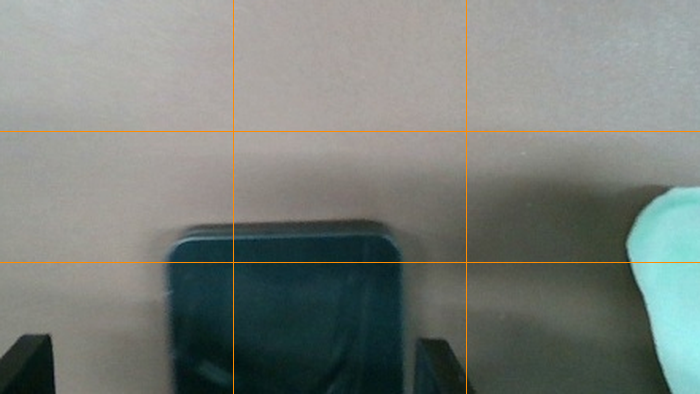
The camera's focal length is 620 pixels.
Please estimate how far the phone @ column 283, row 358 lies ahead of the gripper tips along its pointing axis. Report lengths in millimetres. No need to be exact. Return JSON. {"value_mm": 24}
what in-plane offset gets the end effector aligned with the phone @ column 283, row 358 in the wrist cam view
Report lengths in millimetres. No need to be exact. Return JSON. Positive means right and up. {"right_mm": 12, "up_mm": -14}
